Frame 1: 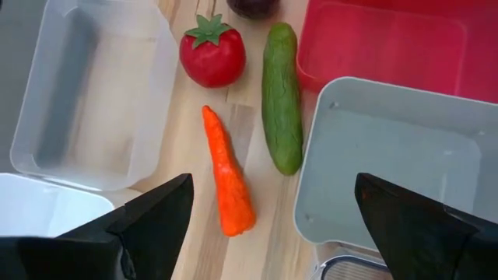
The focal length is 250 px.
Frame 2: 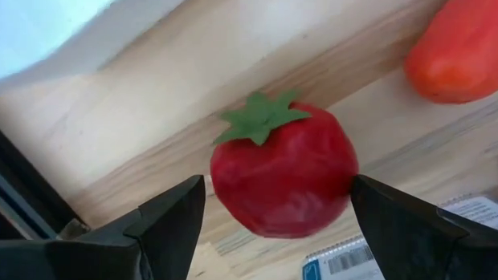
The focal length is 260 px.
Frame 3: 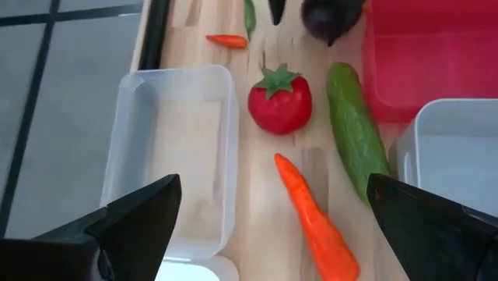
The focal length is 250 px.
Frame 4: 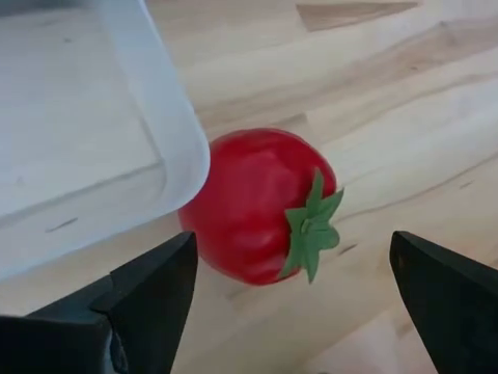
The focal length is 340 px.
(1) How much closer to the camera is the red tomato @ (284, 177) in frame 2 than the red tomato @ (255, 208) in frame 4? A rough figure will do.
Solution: 21 millimeters
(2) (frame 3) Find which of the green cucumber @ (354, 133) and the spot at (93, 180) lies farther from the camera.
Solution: The spot at (93, 180)
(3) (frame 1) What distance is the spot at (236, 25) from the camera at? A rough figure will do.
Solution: Approx. 304 millimeters
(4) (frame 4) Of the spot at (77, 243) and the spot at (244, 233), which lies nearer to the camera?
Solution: The spot at (244, 233)
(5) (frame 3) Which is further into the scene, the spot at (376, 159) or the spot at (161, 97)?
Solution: The spot at (161, 97)
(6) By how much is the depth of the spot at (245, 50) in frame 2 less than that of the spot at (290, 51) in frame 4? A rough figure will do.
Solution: 60 millimeters
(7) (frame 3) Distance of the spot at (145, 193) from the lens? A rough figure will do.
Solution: Approx. 85 millimeters
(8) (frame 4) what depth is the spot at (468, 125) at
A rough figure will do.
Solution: Approx. 245 millimeters
